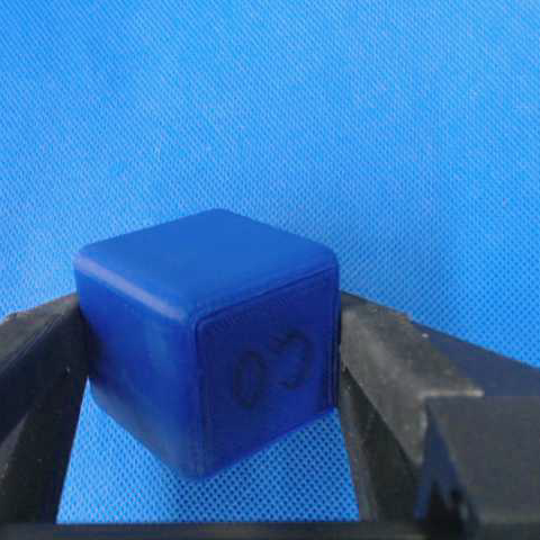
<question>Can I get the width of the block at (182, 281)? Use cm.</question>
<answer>approx. 4.7 centimeters</answer>
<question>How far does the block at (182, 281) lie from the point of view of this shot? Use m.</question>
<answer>approx. 0.126 meters</answer>
